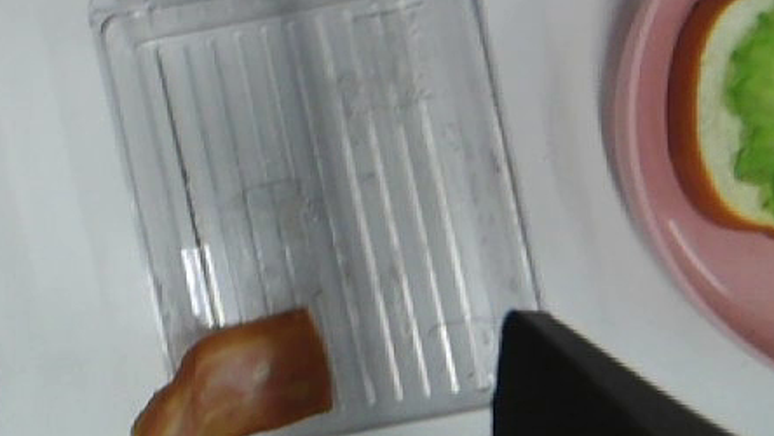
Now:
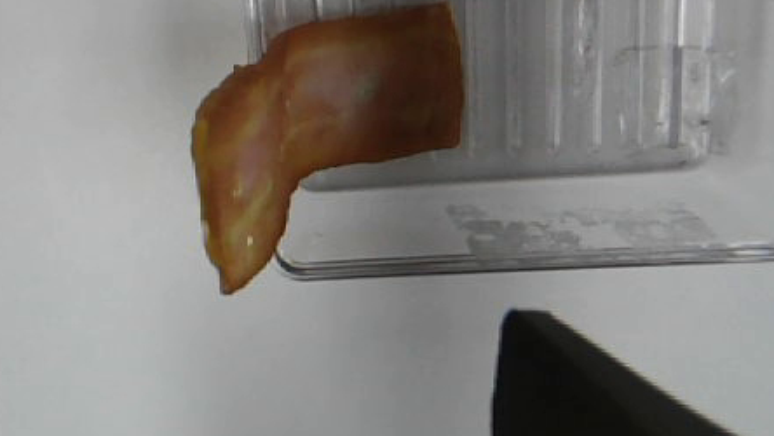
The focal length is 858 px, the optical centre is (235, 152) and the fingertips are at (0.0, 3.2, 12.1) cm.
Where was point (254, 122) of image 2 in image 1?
[173, 424]
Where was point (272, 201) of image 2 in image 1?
out of view
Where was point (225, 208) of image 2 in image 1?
out of view
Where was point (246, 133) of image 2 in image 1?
[168, 434]
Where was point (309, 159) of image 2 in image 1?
[225, 433]
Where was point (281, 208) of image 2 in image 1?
out of view
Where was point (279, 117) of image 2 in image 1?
[194, 413]
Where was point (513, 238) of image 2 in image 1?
out of view
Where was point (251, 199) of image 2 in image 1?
out of view
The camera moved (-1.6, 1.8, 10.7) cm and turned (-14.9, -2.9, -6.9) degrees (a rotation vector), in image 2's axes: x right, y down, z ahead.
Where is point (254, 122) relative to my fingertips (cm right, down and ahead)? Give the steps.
Same point in image 1: (173, 424)
Lens distortion: small
With the camera's turn undone = (173, 424) rotated by (14.9, 2.9, 6.9) degrees = (201, 186)
Disparity in y = 186 - 122 = 64 px
Pixels from centre = 186 - 152 = 34 px
Depth = (focal length × move down - pixels from centre × move ahead) / disparity = (858 × 1.8 - 34 × 10.7) / 64 = (1544.4 - 363.8) / 64 = 1180.6 / 64 = 18.4 cm
Right of the camera = (x - centre x) × depth / focal length = (254 - 235) × 18.4 / 858 = 0.4 cm
Down from the camera = (y - centre y) × depth / focal length = (122 - 152) × 18.4 / 858 = -0.6 cm
From the fingertips = (right, down, depth) - fingertips = (0.4, -0.6, 18.4) - (0.0, 3.2, 12.1) = (0.4, -3.8, 6.3) cm
Between the fingers? no
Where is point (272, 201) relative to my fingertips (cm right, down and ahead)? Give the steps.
Same point in image 1: out of view, so can't triangulate
Estimated depth ≈ 19.5 cm
Right of the camera = (x - centre x) × depth / focal length = (272 - 235) × 19.5 / 858 = 0.8 cm
Down from the camera = (y - centre y) × depth / focal length = (201 - 152) × 19.5 / 858 = 1.1 cm
From the fingertips = (right, down, depth) - fingertips = (0.8, 1.1, 19.5) - (0.0, 3.2, 12.1) = (0.8, -2.1, 7.4) cm
Between the fingers? no
